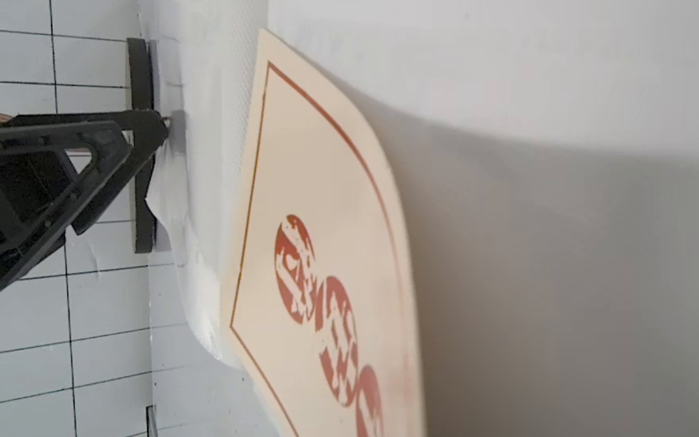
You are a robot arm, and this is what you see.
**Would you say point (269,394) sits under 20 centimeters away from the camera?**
Yes

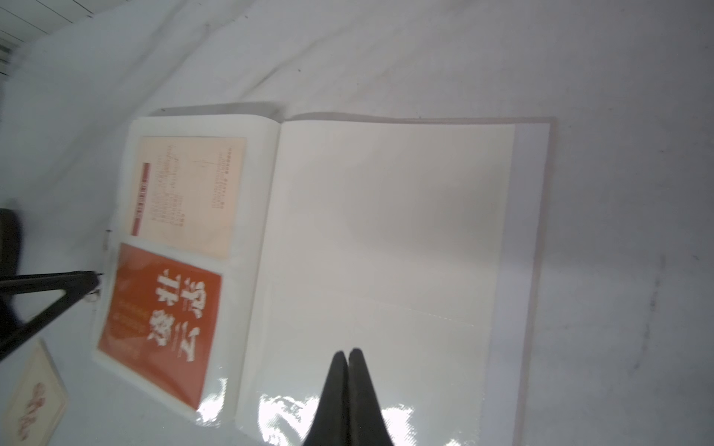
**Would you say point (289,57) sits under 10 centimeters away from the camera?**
No

